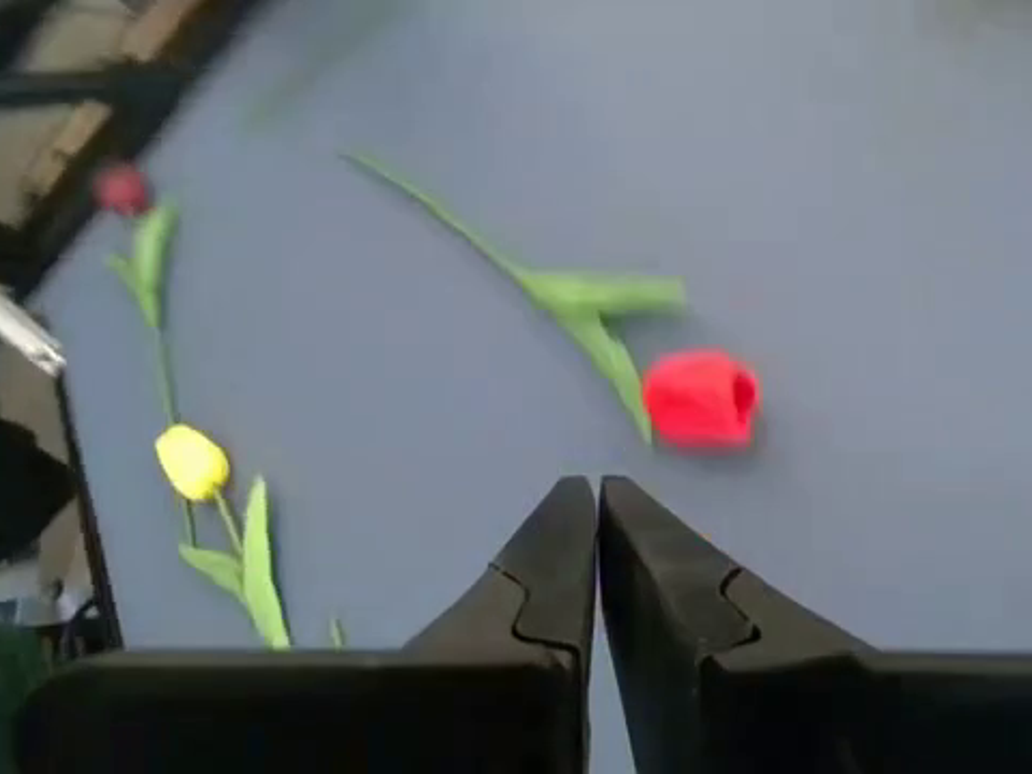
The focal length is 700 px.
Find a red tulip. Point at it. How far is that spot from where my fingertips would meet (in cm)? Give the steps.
Where the fingertips would meet: at (599, 509), depth ≈ 10.9 cm
Red tulip: at (699, 403), depth ≈ 25.9 cm
Forward = object depth - fingertip depth = 25.9 - 10.9 = 15.0 cm
Right of the fingertips ≈ 5.2 cm
Down from the fingertips ≈ -1.4 cm
Total distance = √(forward² + right² + down²) = √(15.0² + 5.2² + (-1.4)²) = 15.9 cm
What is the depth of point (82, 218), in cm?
61.8
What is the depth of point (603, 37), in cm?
36.8
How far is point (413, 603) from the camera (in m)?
0.34
